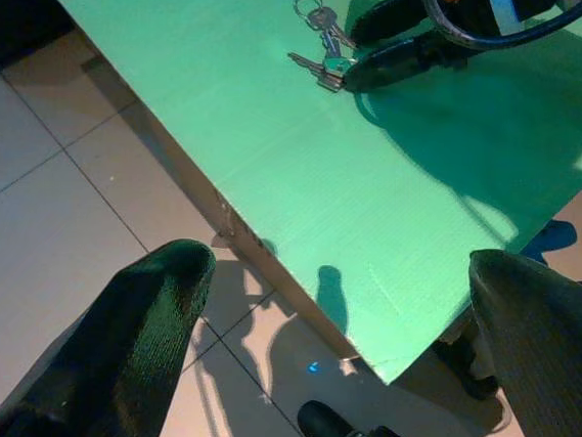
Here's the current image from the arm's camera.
> what's the real distance the surface at (x=486, y=304) to the surface at (x=188, y=206)
Measure in cm.
roughly 76.4 centimetres
> Distance of the surface at (x=299, y=429) from the lens? Measure in cm.
roughly 67.6 centimetres
> What's the distance to the surface at (x=547, y=213) from the camera position? Measure in cm.
roughly 28.4 centimetres
> The surface at (x=486, y=304) or the surface at (x=546, y=140), which one's closer?
the surface at (x=486, y=304)
> What's the length of the vector from the surface at (x=547, y=213) to the surface at (x=125, y=339)? Measure in cm.
roughly 30.1 centimetres
> How do the surface at (x=152, y=24) and the surface at (x=188, y=206) compare, which is closer to the camera?
the surface at (x=152, y=24)
> Quick one: depth of the surface at (x=125, y=339)? Measure in cm.
roughly 6.4 centimetres
